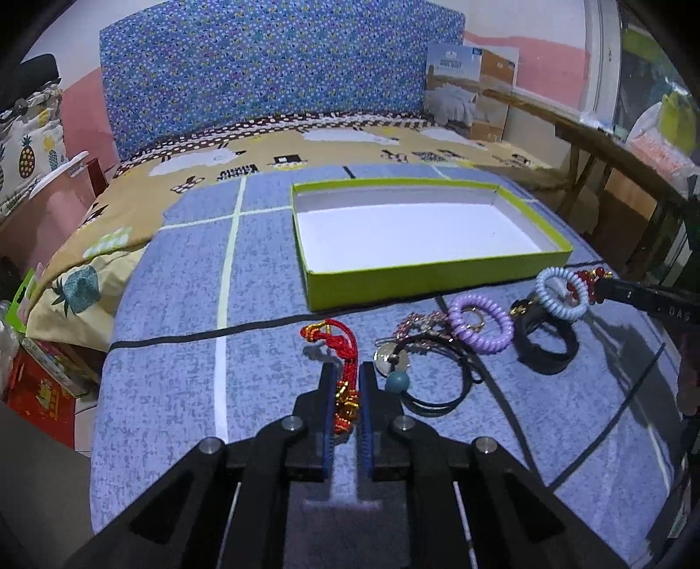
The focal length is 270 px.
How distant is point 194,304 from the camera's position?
0.598 feet

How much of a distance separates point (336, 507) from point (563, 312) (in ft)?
0.675

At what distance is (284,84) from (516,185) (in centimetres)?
116.3

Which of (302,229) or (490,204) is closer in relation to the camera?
(302,229)

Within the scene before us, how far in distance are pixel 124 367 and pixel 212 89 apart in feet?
4.360

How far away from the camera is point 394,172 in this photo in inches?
14.88

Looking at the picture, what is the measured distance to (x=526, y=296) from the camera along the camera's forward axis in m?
0.202

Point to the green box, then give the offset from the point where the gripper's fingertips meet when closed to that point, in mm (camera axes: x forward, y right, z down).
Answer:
(420,228), offset (134, 77, -110)

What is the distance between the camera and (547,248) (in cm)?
24.8

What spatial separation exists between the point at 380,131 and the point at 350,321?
106.4 centimetres

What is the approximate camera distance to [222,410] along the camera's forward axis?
12.9 centimetres

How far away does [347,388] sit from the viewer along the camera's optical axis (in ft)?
0.411

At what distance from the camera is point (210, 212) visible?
28.5 centimetres

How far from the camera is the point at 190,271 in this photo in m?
0.209

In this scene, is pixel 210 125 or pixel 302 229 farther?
pixel 210 125

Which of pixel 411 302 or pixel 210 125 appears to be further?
pixel 210 125

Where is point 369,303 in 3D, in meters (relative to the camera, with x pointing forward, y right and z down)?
(0.190, 0.016, 0.002)

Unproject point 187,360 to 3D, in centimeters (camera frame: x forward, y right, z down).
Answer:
(14.8, -10.2, 3.8)

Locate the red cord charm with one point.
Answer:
(339, 350)

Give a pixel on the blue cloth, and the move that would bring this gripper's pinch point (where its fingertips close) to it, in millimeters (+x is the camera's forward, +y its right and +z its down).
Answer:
(175, 350), offset (21, -114, -1)
